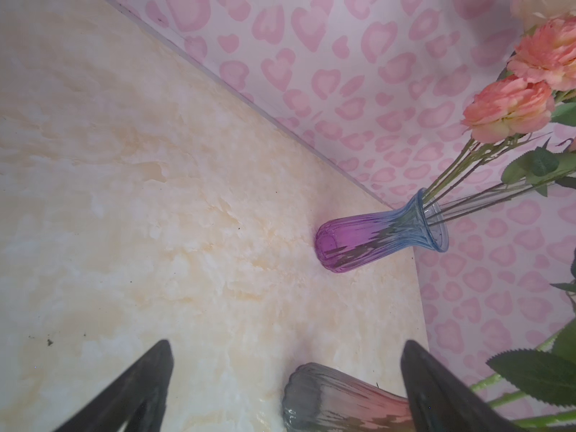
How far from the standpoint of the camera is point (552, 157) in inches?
13.54

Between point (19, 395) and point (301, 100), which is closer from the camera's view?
point (19, 395)

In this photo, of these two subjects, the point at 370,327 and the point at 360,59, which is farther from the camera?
the point at 370,327

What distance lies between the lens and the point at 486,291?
2.391 feet

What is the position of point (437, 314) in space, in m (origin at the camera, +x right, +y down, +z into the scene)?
(0.490, 0.301, 0.799)

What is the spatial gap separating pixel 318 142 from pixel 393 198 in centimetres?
37.5

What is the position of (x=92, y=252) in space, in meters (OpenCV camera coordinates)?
(-0.215, 0.038, 0.263)

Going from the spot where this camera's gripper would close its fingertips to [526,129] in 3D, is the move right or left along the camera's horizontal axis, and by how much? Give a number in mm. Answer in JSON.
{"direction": "right", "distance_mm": 252}

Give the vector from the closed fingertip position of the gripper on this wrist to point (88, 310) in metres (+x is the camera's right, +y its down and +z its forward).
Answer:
(-0.205, 0.041, 0.153)

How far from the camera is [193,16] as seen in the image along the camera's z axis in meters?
0.399

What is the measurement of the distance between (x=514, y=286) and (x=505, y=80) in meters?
0.662

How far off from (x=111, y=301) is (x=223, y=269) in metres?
0.139

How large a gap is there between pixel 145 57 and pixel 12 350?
37.7 cm

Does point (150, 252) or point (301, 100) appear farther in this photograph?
point (301, 100)

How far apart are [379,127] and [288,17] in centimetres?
30.4

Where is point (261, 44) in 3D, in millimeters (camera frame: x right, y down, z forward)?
(-48, -288, 433)

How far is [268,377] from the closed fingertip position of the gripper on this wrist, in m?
0.320

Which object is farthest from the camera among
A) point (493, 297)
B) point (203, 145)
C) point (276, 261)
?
point (493, 297)

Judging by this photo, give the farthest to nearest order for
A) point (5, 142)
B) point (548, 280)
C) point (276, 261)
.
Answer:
1. point (548, 280)
2. point (276, 261)
3. point (5, 142)

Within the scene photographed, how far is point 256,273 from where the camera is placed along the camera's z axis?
397 millimetres

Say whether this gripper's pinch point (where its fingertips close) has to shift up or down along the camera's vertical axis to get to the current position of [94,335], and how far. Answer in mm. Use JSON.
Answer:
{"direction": "down", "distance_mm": 64}

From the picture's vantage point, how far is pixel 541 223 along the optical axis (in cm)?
68.4

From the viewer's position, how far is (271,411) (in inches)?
13.82

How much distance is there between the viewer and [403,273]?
0.760 meters

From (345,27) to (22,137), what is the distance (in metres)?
0.461

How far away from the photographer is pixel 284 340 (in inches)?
15.67

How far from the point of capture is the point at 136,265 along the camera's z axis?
0.287 m
